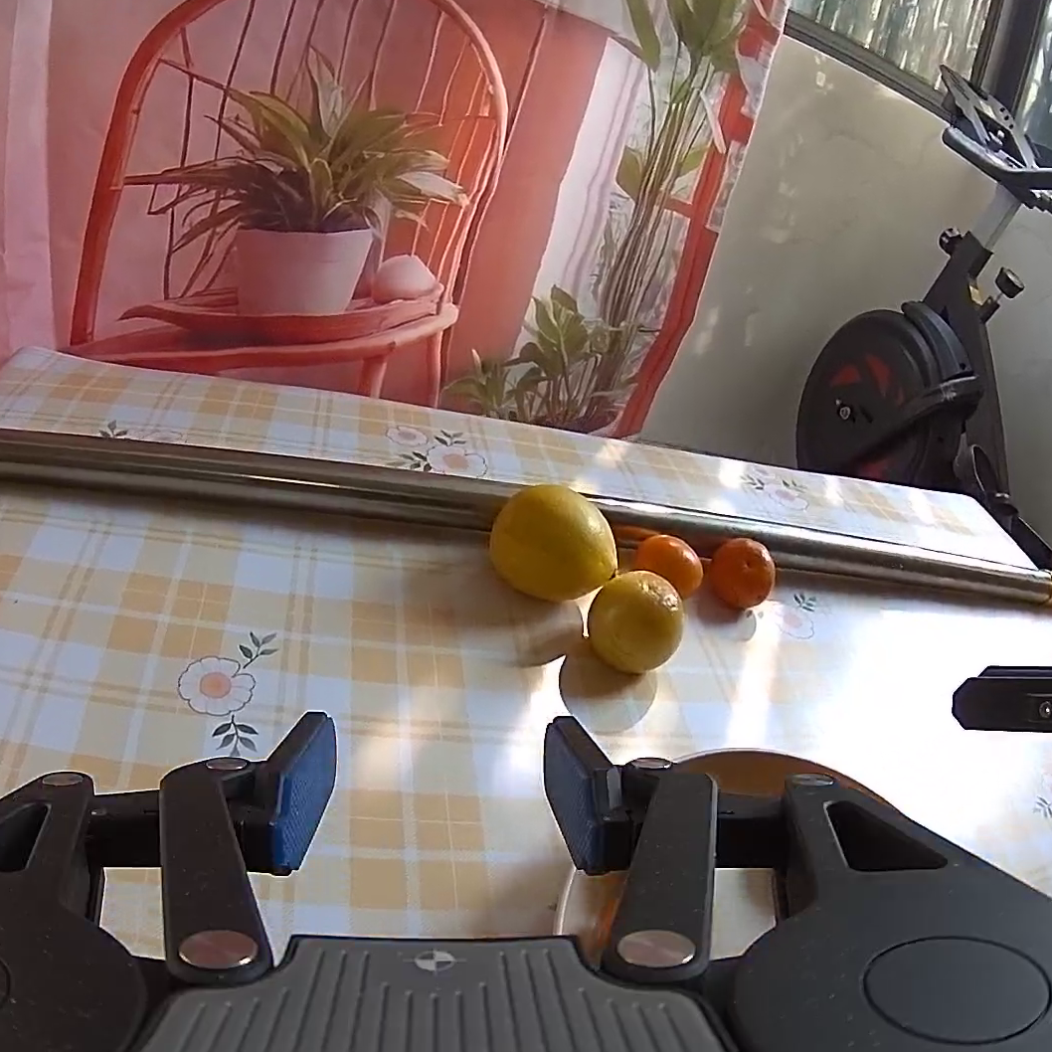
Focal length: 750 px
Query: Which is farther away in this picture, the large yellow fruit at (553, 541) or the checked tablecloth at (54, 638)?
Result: large yellow fruit
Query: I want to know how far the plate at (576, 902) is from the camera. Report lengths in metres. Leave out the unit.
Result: 0.218
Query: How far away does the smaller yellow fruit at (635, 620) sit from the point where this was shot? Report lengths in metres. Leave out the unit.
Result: 0.324
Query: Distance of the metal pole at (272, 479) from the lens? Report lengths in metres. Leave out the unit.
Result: 0.372
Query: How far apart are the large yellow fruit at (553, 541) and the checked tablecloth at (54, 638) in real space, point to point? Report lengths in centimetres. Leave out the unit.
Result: 22.8
